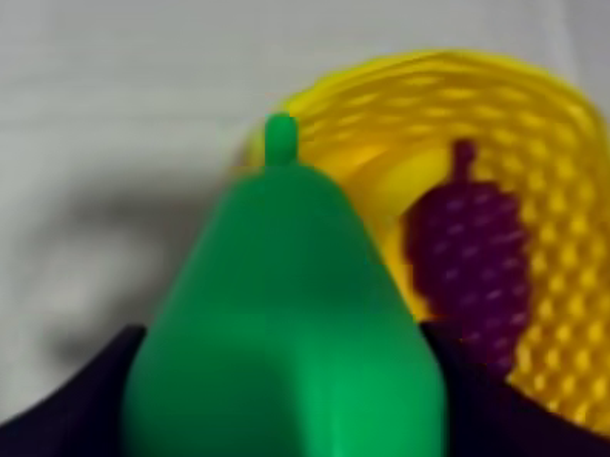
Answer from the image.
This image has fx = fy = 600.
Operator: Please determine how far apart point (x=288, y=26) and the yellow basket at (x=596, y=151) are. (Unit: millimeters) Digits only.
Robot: 193
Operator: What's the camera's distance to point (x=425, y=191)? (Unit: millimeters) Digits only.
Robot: 313
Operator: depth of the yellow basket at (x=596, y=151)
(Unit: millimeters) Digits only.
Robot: 271
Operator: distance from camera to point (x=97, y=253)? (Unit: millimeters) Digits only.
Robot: 312
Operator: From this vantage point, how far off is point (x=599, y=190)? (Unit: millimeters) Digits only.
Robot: 274
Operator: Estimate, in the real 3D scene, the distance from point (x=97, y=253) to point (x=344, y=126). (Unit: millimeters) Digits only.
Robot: 148
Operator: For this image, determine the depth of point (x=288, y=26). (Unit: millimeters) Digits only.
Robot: 349
